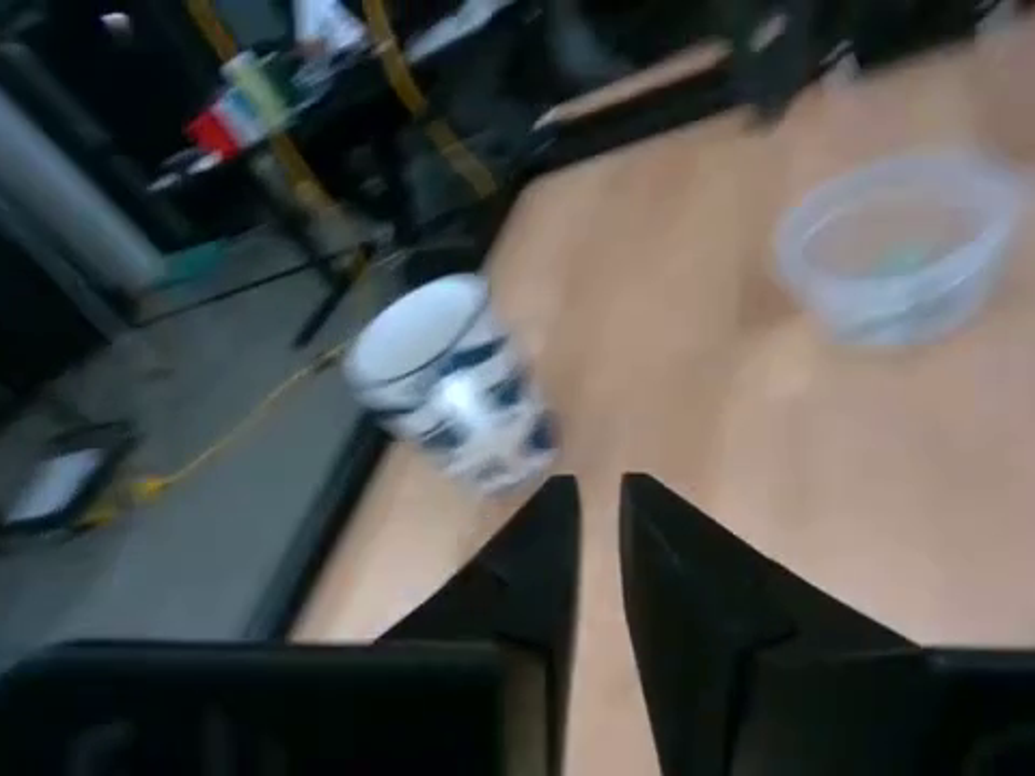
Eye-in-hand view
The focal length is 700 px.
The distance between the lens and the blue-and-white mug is 33.8 centimeters.
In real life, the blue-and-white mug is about 12.2 centimeters long.
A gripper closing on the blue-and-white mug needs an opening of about 7.8 centimeters.
